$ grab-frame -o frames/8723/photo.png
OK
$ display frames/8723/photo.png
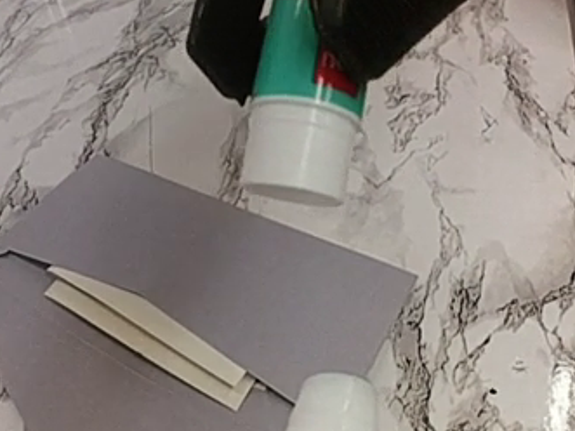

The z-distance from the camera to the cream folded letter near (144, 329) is 10.7 inches.
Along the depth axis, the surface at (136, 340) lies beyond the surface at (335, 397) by 6.9 inches.
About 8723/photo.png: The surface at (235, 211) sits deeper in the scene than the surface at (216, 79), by 9.1 inches.
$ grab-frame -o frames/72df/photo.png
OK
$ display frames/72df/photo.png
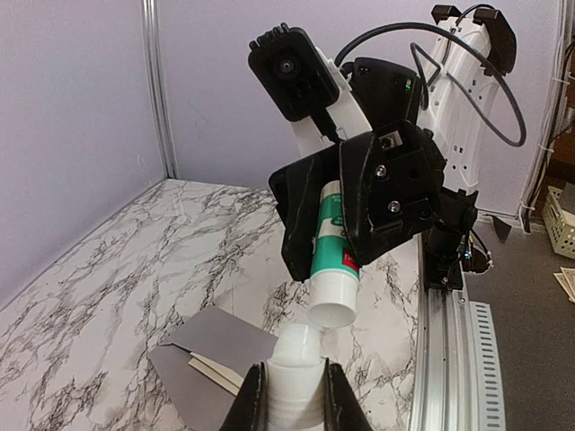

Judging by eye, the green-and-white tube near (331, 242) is 4.7 inches from the camera.
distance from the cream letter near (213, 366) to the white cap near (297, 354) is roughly 11.6 inches
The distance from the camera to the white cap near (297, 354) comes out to 3.4 inches.
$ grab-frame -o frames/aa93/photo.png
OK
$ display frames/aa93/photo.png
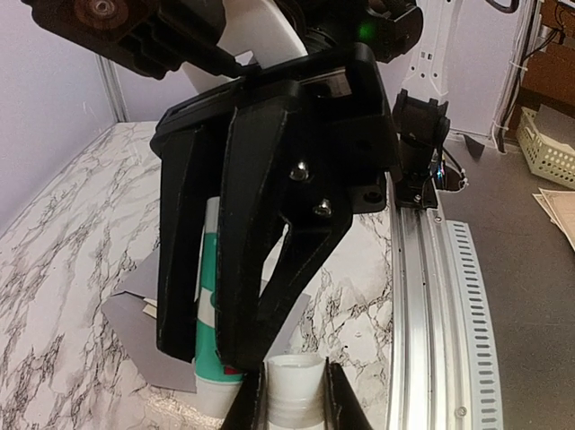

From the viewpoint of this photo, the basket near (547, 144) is 17.7 inches away.
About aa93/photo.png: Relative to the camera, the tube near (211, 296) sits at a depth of 3.5 inches.
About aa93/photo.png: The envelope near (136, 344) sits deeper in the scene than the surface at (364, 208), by 6.3 inches.
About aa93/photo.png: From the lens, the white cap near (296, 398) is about 3.0 inches away.
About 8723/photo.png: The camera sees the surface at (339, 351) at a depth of 10.6 inches.
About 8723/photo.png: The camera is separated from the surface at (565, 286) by 11.0 inches.
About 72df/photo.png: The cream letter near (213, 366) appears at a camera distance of 13.0 inches.
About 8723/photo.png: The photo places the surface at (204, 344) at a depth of 10.4 inches.
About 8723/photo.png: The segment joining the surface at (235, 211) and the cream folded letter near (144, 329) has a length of 3.6 inches.
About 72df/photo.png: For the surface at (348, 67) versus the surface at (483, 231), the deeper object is the surface at (483, 231).
